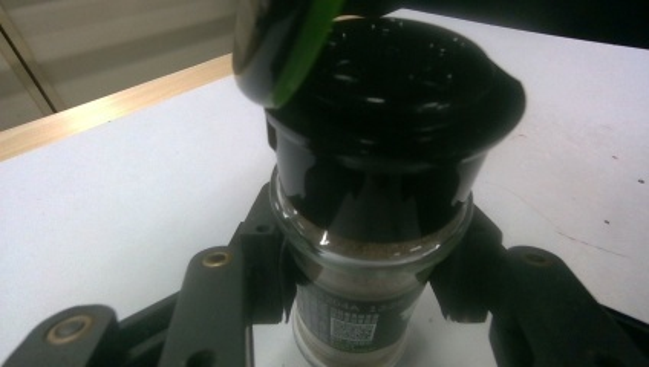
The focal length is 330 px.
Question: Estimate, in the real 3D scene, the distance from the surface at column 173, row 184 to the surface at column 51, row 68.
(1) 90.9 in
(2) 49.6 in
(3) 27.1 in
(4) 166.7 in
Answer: 2

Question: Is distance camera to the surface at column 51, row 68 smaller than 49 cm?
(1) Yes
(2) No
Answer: 2

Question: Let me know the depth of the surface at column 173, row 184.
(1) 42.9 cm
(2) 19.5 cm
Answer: 2

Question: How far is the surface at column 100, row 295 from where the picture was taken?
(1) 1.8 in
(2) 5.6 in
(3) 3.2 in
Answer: 2

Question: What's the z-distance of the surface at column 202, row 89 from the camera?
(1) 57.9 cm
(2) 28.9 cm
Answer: 2

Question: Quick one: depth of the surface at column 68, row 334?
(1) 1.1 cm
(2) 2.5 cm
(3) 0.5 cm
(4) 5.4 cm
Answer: 4

